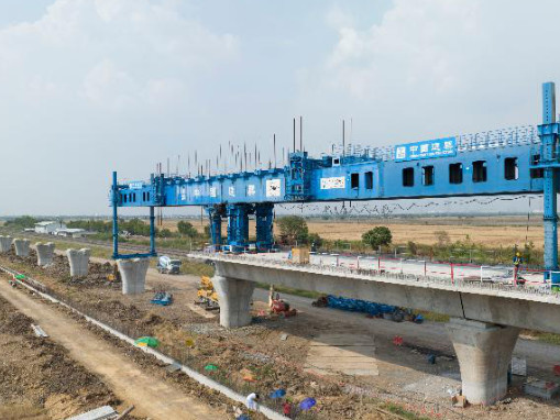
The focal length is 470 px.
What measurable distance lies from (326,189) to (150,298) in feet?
104

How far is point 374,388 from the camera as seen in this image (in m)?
26.8

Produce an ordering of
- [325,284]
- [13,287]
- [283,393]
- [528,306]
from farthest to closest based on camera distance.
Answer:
1. [13,287]
2. [325,284]
3. [283,393]
4. [528,306]

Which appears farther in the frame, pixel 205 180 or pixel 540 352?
pixel 205 180

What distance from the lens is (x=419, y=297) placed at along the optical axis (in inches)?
1005

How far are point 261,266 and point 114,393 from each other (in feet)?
43.1

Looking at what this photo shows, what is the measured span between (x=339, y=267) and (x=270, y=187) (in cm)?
1087

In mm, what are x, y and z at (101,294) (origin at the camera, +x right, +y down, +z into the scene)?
(-21997, 10416, 59610)

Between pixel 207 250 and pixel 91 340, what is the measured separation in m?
11.5

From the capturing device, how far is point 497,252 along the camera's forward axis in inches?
2848

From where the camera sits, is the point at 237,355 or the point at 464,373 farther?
the point at 237,355

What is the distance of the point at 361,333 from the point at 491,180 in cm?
1860

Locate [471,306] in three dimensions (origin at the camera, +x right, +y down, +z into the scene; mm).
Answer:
(9408, 4732, 22955)

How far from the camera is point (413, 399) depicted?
24.6 m

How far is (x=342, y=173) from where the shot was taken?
32012mm

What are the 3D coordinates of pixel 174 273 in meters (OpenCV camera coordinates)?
(-16.57, 9.97, 75.41)

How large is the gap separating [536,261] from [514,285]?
45785 millimetres

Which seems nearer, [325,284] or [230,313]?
[325,284]

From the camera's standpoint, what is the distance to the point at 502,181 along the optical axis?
930 inches

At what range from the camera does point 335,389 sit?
2590 cm

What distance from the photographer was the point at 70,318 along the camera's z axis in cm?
4471

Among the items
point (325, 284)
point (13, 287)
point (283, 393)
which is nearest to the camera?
point (283, 393)

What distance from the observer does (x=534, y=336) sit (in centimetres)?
3593
